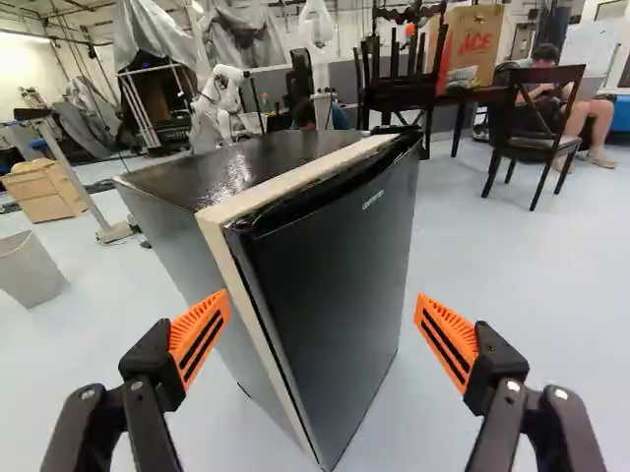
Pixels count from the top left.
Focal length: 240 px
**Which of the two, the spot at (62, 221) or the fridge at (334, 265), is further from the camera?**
the spot at (62, 221)

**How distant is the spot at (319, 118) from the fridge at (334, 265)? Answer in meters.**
1.64 metres

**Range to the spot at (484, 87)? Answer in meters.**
2.00 metres

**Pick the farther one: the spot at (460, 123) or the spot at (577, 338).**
the spot at (460, 123)

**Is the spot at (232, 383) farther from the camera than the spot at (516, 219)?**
no

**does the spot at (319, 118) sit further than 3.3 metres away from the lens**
no

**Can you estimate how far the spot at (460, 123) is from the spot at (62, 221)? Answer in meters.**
4.65 metres

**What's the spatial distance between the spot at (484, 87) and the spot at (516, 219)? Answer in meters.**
1.25 metres

